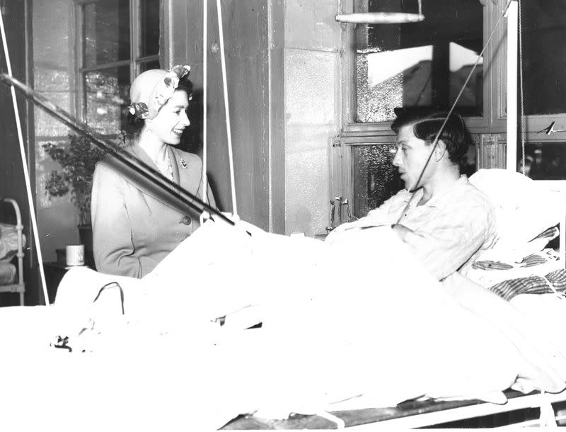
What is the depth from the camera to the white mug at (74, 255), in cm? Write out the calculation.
Opposite edges: (75, 244), (75, 266)
Physical size across the view ≈ 14.9 cm
Size in pixels = 266 − 244 = 22 px
Focal length ≈ 730 px
Depth = focal length × physical size ÷ size in pixels = 730 × 14.9 ÷ 22 = 494.4 cm
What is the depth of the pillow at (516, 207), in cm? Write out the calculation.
Opposite edges: (469, 177), (560, 223)
Physical size across the view ≈ 33.0 cm
Size in pixels = √((560 − 469)² + (223 − 177)²) = 102 px
Depth = focal length × physical size ÷ size in pixels = 730 × 33.0 ÷ 102 = 236.2 cm
